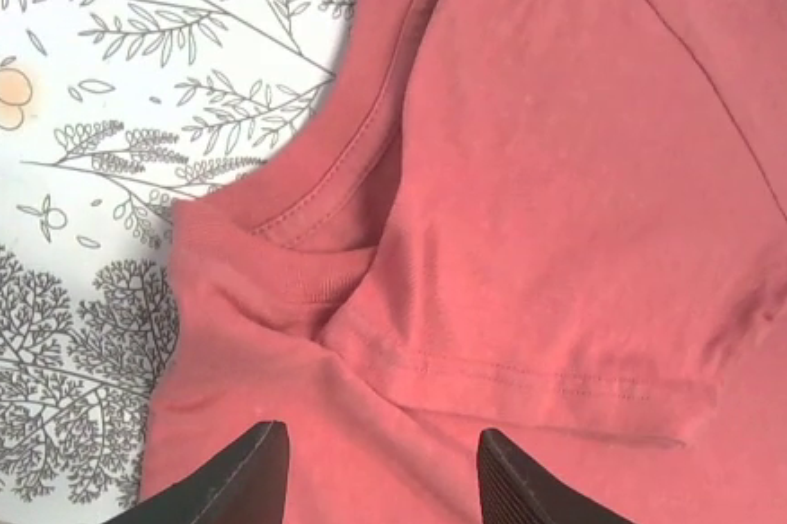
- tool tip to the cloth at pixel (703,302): 20.3 centimetres
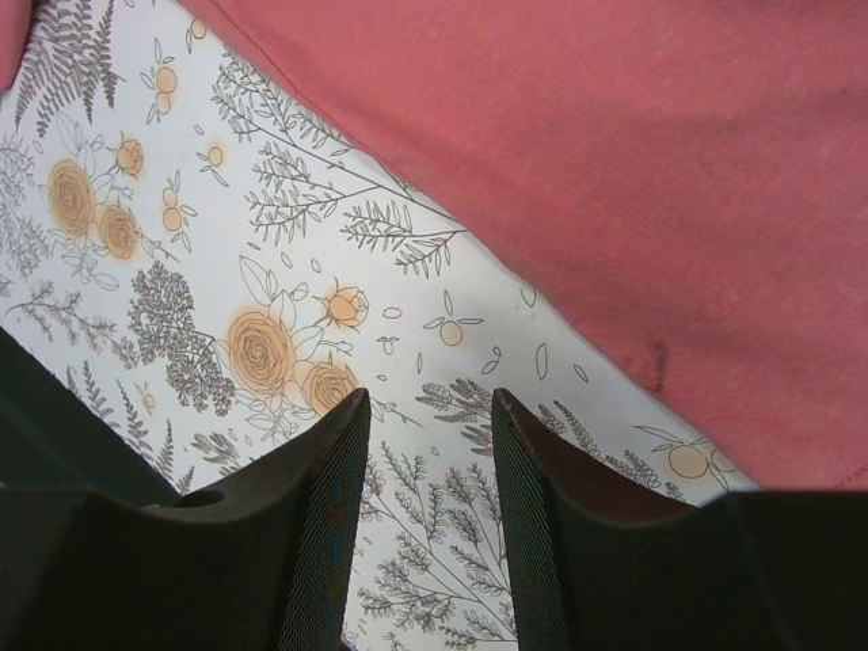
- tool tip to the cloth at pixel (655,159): 9.5 centimetres
